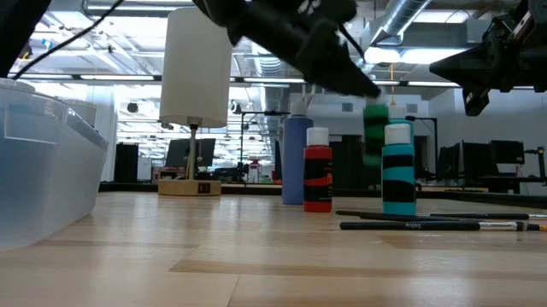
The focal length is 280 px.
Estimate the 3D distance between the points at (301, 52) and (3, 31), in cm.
40.2
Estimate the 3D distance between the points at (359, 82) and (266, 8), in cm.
15.2
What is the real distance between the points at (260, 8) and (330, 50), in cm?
10.9
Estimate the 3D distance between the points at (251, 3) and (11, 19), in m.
0.32
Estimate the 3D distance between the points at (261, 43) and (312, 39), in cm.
11.3
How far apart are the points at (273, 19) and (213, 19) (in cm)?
10.4
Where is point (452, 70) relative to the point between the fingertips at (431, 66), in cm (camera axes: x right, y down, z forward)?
1.9, 1.1, -1.9
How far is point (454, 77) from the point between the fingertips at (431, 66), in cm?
3.4
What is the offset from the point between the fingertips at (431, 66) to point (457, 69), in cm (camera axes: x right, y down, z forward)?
2.3, 1.1, -2.4
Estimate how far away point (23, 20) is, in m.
0.39
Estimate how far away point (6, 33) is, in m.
0.38
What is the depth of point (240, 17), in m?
0.36
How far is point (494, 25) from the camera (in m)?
0.41
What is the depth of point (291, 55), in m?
0.36
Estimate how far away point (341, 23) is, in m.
0.28
